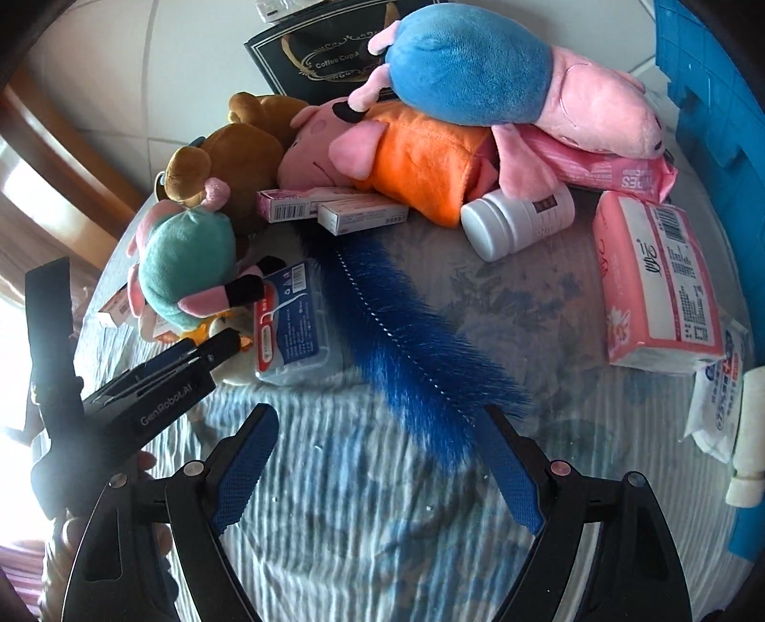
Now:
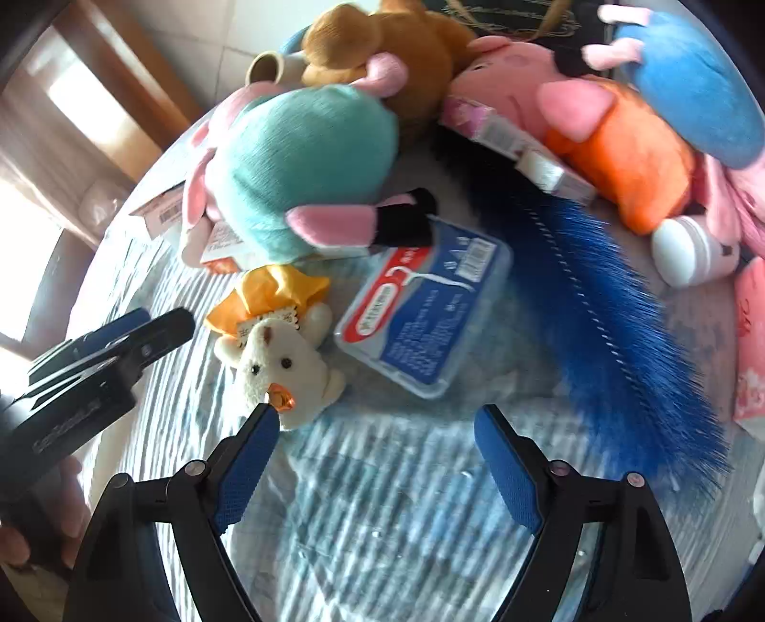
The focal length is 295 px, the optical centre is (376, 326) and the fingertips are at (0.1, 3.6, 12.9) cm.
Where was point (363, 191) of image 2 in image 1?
[217, 277]
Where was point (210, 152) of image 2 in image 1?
[135, 269]
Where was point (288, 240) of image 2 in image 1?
[186, 317]
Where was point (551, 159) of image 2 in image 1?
[337, 206]
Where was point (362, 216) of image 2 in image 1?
[219, 293]
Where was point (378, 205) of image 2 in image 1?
[226, 283]
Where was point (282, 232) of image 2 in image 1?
[180, 314]
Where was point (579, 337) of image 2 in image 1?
[367, 335]
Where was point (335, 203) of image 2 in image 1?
[202, 290]
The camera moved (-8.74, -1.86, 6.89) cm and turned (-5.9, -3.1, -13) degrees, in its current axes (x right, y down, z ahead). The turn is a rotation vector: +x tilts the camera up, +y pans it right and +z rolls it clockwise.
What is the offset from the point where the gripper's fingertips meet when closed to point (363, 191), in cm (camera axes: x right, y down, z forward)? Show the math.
Match in image 1: (217, 277)
Lens distortion: too large to triangulate
Depth ≈ 12.1 cm
Right of the camera ≈ -0.6 cm
Down from the camera ≈ -6.0 cm
From the fingertips = (right, down, depth) − fingertips = (-0.6, -6.0, 12.1) − (0.1, 3.6, 12.9) = (-0.7, -9.6, -0.8) cm
If I closed now, would that point be between the fingertips? no
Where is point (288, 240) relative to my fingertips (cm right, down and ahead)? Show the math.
Match in image 1: (186, 317)
Lens distortion: too large to triangulate
Depth ≈ 12.9 cm
Right of the camera ≈ -4.1 cm
Down from the camera ≈ -4.0 cm
From the fingertips = (right, down, depth) − fingertips = (-4.1, -4.0, 12.9) − (0.1, 3.6, 12.9) = (-4.2, -7.6, 0.0) cm
If I closed now, would that point be between the fingertips? no
